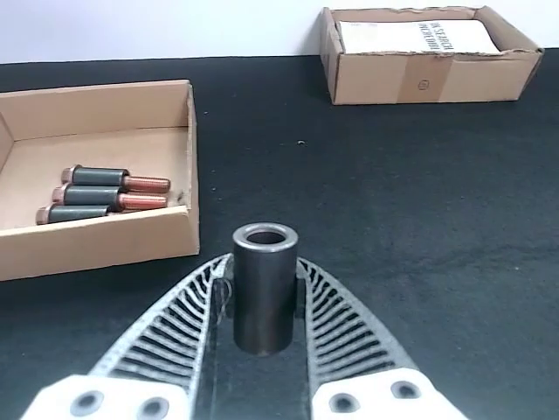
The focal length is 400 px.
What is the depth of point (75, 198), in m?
0.281
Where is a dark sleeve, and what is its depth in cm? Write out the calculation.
Position in the image: (265, 289)
Opposite edges: (263, 355), (266, 223)
Size in pixels = √((266 - 263)² + (355 - 223)²) = 132 px
Real size ≈ 4.1 cm
Distance = focal length × real size / size in pixels = 400 × 4.1 / 132 = 12.4 cm
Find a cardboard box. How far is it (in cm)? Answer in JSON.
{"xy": [105, 236], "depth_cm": 23.7}
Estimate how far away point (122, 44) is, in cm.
44.1
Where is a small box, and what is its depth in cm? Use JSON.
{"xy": [428, 62], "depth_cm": 36.2}
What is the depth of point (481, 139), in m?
0.344
